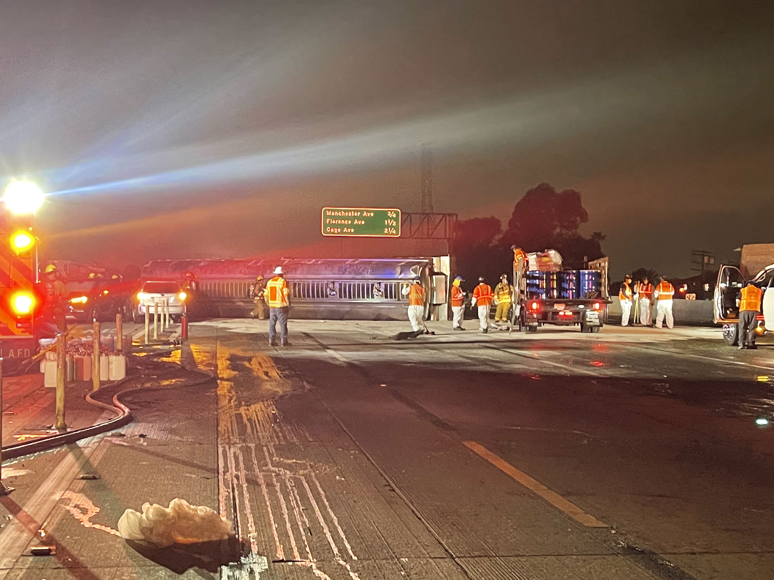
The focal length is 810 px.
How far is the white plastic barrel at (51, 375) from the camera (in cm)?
1065.6
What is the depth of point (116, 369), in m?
12.117
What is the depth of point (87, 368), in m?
12.156
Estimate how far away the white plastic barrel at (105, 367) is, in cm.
1206.2
